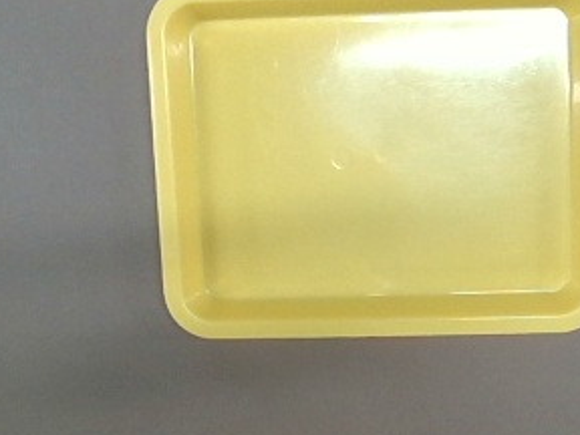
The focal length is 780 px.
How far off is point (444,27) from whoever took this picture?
22.3 inches
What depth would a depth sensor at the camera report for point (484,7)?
21.9 inches
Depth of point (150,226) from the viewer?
24.6 inches
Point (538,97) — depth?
22.2 inches
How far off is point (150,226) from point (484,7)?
12.0 inches
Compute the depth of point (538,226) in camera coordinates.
22.7 inches
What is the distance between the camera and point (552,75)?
22.0 inches
